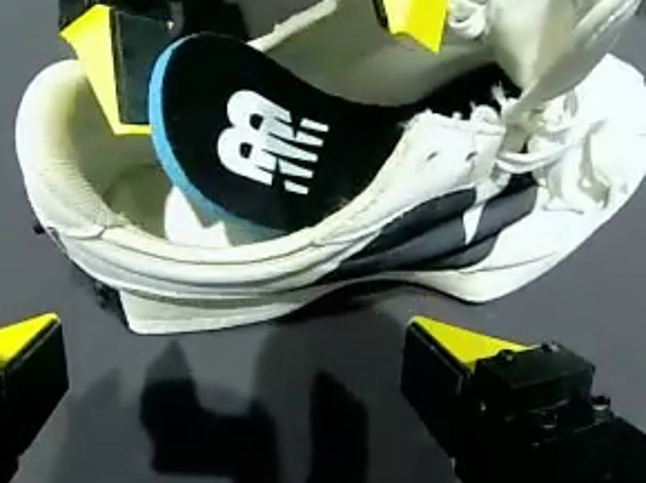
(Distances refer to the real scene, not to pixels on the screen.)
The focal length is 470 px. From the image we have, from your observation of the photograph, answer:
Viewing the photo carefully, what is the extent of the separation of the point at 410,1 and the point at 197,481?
195 mm

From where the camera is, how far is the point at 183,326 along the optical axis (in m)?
0.193

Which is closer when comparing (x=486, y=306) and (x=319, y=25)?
(x=319, y=25)

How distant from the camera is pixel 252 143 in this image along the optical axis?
122 millimetres

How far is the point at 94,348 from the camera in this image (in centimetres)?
19.4

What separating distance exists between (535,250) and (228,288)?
0.124 metres

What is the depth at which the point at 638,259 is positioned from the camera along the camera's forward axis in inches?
8.90

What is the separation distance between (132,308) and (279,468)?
93mm

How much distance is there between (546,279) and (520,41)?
0.129 m

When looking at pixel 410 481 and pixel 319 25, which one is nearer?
pixel 319 25

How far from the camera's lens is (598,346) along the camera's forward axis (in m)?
0.211

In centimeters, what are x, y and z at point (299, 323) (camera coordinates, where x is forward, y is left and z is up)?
(20.6, 1.0, -3.6)

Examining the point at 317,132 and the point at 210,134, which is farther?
the point at 317,132

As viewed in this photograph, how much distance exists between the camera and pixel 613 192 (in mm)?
179

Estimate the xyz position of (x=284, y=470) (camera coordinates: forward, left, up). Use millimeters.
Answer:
(187, 13, -100)

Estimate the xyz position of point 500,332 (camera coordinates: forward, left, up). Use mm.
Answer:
(211, -84, -45)

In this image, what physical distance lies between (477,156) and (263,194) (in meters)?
0.060

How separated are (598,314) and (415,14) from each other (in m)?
0.209

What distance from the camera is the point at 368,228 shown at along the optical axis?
0.126 metres

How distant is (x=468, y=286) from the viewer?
0.198 metres

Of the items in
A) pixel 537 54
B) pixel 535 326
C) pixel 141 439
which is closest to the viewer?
pixel 537 54

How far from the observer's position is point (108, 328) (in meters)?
0.197

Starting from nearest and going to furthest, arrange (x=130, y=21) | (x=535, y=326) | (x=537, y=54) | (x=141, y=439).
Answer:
(x=130, y=21) < (x=537, y=54) < (x=141, y=439) < (x=535, y=326)
